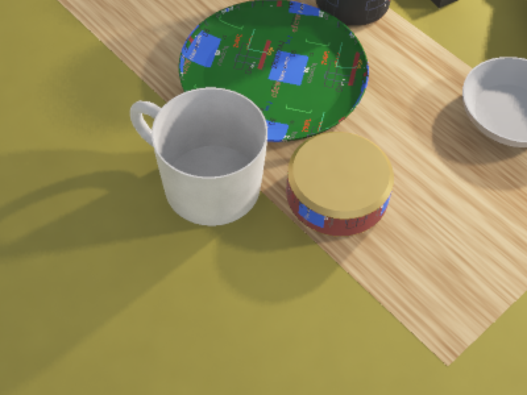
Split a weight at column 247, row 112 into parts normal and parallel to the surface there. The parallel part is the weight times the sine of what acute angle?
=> 87 deg
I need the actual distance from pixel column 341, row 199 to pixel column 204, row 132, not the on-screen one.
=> 0.133 m
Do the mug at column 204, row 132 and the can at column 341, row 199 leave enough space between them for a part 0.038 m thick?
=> No
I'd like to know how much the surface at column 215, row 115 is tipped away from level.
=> 87 deg
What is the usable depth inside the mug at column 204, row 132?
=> 0.069 m
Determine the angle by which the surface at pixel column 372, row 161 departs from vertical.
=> 90 deg
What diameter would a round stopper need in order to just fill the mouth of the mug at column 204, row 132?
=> 0.085 m
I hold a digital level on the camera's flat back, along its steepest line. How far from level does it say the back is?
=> 34 deg
